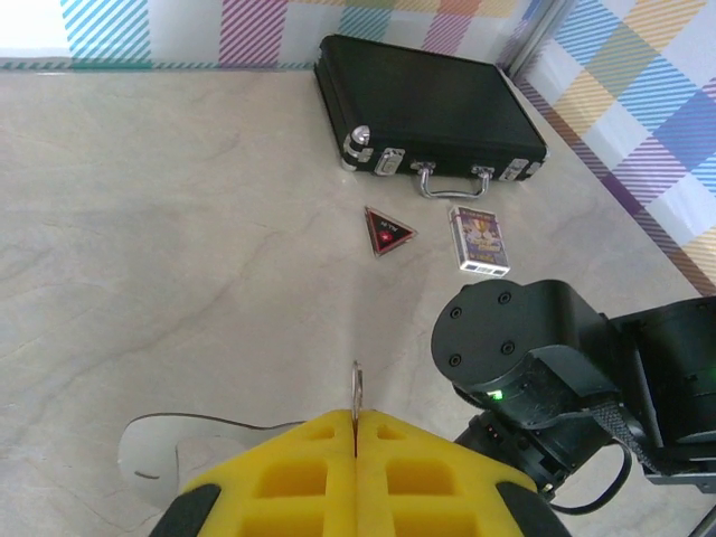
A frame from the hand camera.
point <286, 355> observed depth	39.1 cm.
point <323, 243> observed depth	47.4 cm.
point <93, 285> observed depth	37.0 cm.
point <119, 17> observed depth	49.9 cm.
